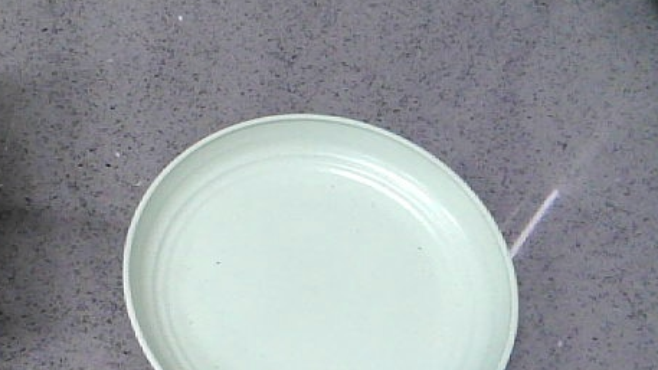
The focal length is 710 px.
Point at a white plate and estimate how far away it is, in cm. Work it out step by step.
Position in the image: (317, 271)
Edges: (124, 276), (515, 296)
Size in pixels = √((515 - 124)² + (296 - 276)²) = 392 px
True size ≈ 19.8 cm
Depth = focal length × true size / size in pixels = 710 × 19.8 / 392 = 35.9 cm
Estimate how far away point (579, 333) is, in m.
0.393
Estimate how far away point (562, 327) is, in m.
0.394
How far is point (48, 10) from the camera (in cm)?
47.7
